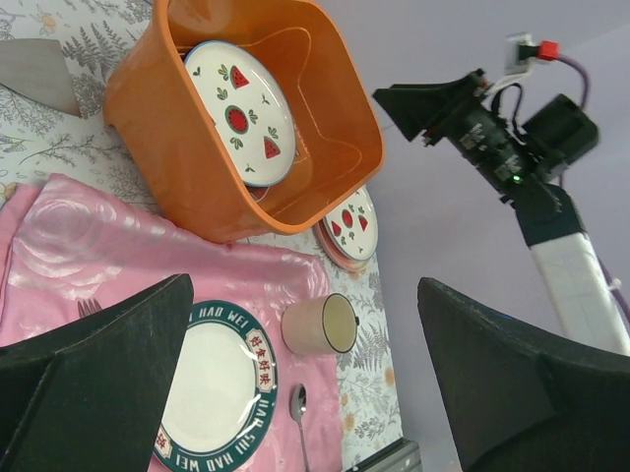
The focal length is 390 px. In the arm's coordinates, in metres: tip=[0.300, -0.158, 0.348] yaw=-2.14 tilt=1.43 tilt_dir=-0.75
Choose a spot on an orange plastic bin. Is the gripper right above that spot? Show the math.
Orange plastic bin: pixel (154, 107)
Where the gripper would land: (12, 363)
Gap right in the picture ≈ 0.016 m
Gap up in the picture ≈ 0.235 m
Picture right, in the arm's axes = (cos(yaw), sin(yaw)) = (cos(-2.14), sin(-2.14)) = (-0.539, -0.842)
Picture up, in the arm's axes = (-sin(yaw), cos(yaw)) = (0.842, -0.539)
Move = gap right × picture right + gap up × picture up = 0.016 × (-0.539, -0.842) + 0.235 × (0.842, -0.539) = (0.189, -0.140) m
Target = tip + move = (0.300, -0.158) + (0.189, -0.140) = (0.489, -0.298) m
Distance to move = √(0.189² + (-0.140)²) = 0.235 m
Lined up (within 0.02 m)? 0.235 ≥ 0.02, so no
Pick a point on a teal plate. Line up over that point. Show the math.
Teal plate: pixel (220, 408)
Where the gripper would land: (12, 363)
Gap right in the picture ≈ 0.227 m
Gap up in the picture ≈ -0.025 m
Picture right, in the arm's axes = (cos(yaw), sin(yaw)) = (cos(-2.14), sin(-2.14)) = (-0.539, -0.842)
Picture up, in the arm's axes = (-sin(yaw), cos(yaw)) = (0.842, -0.539)
Move = gap right × picture right + gap up × picture up = 0.227 × (-0.539, -0.842) + (-0.025) × (0.842, -0.539) = (-0.143, -0.178) m
Target = tip + move = (0.300, -0.158) + (-0.143, -0.178) = (0.157, -0.336) m
Distance to move = √((-0.143)² + (-0.178)²) = 0.228 m
Lined up before the move (within 0.02 m)? 0.228 ≥ 0.02, so no
